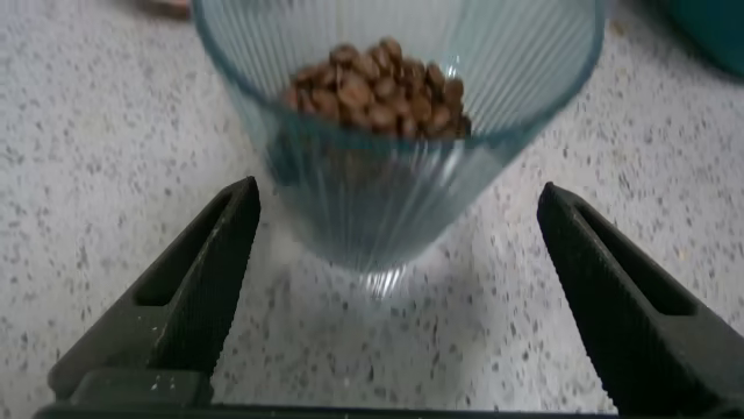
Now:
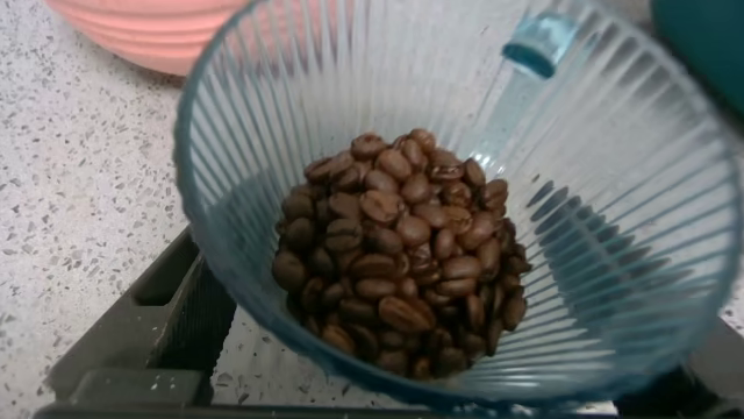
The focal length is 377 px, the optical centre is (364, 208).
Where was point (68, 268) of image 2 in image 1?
[90, 171]
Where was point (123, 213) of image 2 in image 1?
[135, 126]
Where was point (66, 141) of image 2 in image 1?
[77, 66]
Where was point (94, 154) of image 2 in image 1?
[103, 77]
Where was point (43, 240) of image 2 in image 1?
[66, 149]
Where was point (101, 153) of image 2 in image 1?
[110, 76]
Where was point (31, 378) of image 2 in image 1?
[71, 254]
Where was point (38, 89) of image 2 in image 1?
[45, 20]
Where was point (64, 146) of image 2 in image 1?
[75, 70]
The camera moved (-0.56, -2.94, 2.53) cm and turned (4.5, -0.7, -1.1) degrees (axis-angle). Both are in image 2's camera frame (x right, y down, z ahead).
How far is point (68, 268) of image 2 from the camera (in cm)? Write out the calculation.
In image 1: (90, 171)
Lens distortion: small
Corrected for the turn = (90, 171) rotated by (-4.5, 0.7, 1.1) degrees = (99, 196)
Disparity in y = 196 − 268 = -72 px
Pixels from centre = 196 − 208 = -12 px
Depth = (focal length × move down − pixels from centre × move ahead) ÷ disparity = (377 × (-2.94) − (-12) × 2.53) ÷ (-72) = (-1108.38 − (-30.36)) ÷ (-72) = -1078.02 ÷ (-72) = 15.0 cm
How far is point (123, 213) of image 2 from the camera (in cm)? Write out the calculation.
In image 1: (135, 126)
Lens distortion: small
Corrected for the turn = (135, 126) rotated by (-4.5, 0.7, 1.1) degrees = (146, 153)
Disparity in y = 153 − 213 = -60 px
Pixels from centre = 153 − 208 = -55 px
Depth = (focal length × move down − pixels from centre × move ahead) ÷ disparity = (377 × (-2.94) − (-55) × 2.53) ÷ (-60) = (-1108.38 − (-139.15)) ÷ (-60) = -969.23 ÷ (-60) = 16.2 cm
